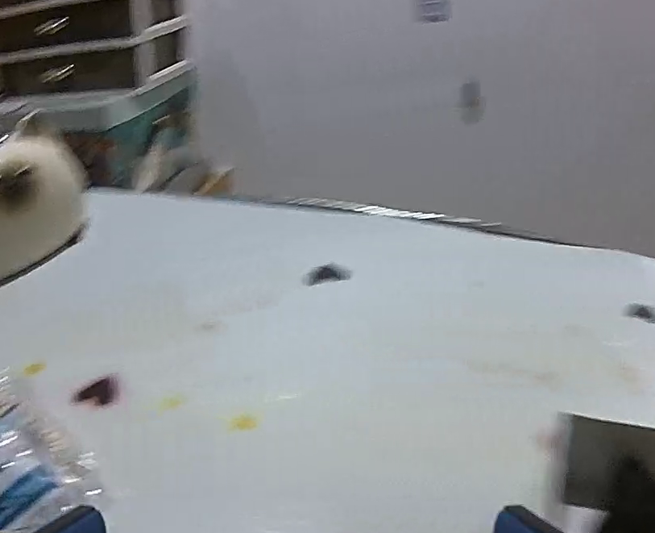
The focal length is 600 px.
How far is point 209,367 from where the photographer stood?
380mm

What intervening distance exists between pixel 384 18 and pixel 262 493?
951mm

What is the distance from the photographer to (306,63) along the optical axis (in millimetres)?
1121

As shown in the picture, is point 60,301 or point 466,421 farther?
point 60,301

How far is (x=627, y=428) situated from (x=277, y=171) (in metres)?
1.055

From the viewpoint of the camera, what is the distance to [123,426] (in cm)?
33.4

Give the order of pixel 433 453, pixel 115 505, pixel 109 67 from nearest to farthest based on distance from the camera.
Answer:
pixel 115 505 < pixel 433 453 < pixel 109 67

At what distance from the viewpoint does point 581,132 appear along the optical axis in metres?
1.037

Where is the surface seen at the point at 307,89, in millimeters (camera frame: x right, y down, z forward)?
(-37, -351, 1146)

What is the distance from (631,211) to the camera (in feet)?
3.537

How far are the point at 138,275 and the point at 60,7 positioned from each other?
713 mm

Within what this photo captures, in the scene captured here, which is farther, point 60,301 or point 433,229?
point 433,229

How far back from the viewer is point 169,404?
351 millimetres

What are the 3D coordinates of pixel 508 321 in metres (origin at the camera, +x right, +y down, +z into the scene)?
(0.132, 0.037, 0.422)

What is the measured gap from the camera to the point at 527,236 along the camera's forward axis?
0.529 m

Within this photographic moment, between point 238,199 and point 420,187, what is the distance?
65.6 centimetres

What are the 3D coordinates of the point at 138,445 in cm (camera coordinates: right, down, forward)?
(-10.9, 10.1, 32.1)

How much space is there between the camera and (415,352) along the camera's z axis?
1.288ft

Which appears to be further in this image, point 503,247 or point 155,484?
point 503,247

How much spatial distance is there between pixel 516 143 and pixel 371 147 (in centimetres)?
28.2

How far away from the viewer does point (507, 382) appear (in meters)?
0.367

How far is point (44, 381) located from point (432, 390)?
257mm

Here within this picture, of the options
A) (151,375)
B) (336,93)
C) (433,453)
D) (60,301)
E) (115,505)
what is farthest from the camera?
(336,93)
